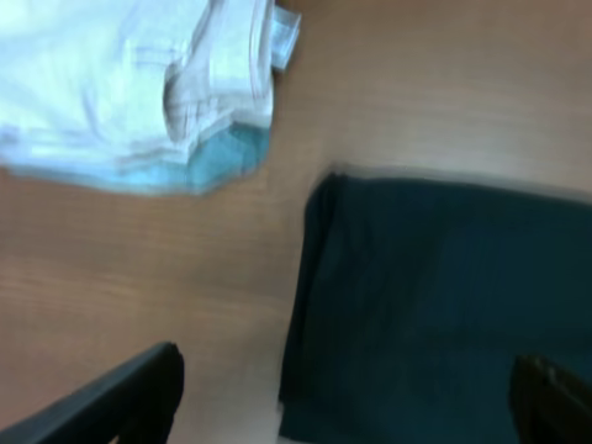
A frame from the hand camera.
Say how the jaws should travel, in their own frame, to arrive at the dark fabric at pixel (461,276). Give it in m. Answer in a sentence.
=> Move the gripper 0.108 m right, 0.143 m down and 0.251 m forward.
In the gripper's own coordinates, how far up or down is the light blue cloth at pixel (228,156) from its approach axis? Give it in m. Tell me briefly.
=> Go 0.026 m down.
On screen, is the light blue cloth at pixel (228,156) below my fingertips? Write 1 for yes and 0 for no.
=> 0.
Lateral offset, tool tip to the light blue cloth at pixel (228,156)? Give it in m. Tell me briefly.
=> Probably 0.102 m left.
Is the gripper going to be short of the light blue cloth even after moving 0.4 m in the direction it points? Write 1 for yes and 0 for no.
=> 0
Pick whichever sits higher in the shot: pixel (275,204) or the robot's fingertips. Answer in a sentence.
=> Pixel (275,204) is higher in the shot.
